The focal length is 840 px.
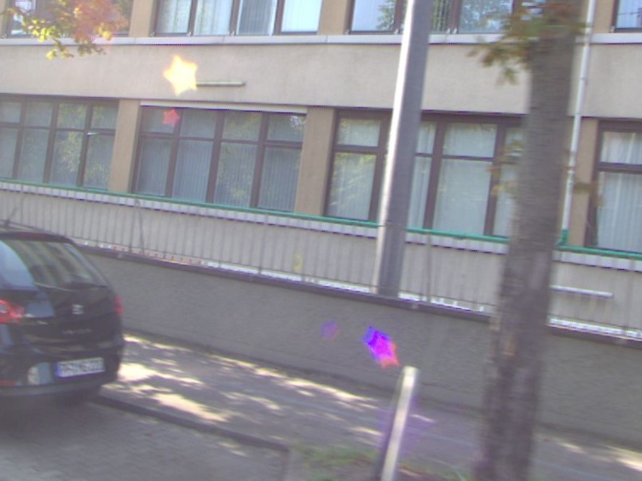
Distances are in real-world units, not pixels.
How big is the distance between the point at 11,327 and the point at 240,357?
4555mm

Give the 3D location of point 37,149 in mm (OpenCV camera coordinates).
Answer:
(-8560, -2651, 24611)

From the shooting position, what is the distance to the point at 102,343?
614 centimetres

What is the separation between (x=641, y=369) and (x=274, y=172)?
45.3 ft

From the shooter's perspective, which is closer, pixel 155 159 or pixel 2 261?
pixel 2 261

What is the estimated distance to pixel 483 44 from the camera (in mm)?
4728

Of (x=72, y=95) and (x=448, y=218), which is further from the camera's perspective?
(x=72, y=95)

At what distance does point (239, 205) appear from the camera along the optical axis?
69.6 feet

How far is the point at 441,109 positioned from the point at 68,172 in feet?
37.4

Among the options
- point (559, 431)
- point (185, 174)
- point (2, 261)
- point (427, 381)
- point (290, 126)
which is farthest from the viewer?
point (185, 174)

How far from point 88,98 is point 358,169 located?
27.7 feet

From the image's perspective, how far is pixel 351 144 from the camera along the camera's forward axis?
2001 cm

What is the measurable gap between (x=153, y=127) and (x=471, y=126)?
28.7ft

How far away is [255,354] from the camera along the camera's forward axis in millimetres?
9804

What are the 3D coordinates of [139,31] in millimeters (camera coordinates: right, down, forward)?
(-4983, -5487, 22489)

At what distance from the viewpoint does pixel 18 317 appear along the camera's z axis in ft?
18.6

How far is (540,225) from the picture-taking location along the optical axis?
4558 millimetres

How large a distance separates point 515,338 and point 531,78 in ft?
4.36

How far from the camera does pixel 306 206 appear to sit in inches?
783

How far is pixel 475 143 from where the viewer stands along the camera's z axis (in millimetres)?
18716

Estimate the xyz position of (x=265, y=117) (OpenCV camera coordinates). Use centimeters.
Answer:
(-142, -296, 2075)

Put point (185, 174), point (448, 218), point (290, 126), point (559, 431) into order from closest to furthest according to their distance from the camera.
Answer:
point (559, 431) → point (448, 218) → point (290, 126) → point (185, 174)
